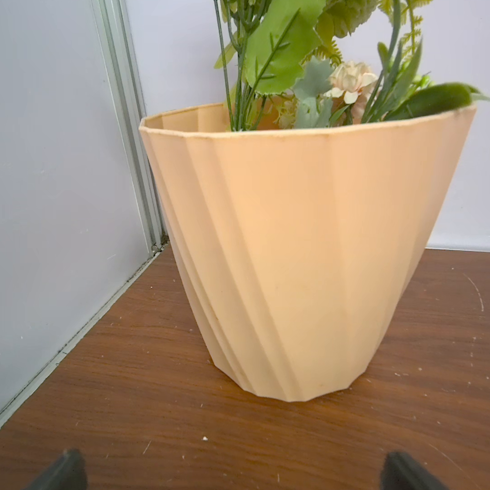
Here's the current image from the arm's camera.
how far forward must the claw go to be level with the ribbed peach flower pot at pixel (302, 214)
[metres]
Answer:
0.081 metres or so.
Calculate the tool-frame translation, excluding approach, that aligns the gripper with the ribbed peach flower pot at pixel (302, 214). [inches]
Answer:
It's 1.3 inches to the right and 1.9 inches up.
